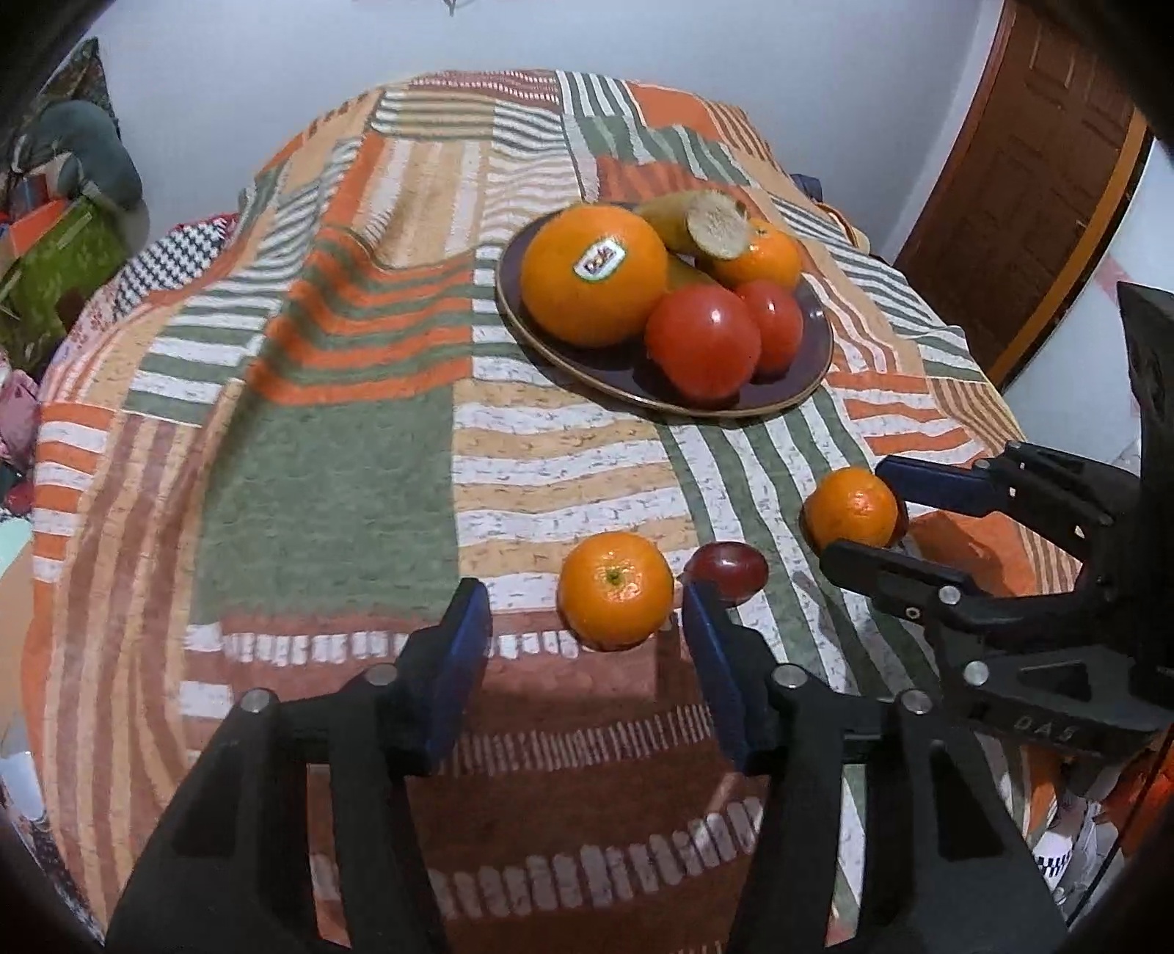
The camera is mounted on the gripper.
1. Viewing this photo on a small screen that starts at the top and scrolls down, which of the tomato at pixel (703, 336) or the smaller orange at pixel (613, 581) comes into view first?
the tomato
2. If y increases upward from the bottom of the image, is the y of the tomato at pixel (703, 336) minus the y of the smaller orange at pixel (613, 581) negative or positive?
positive
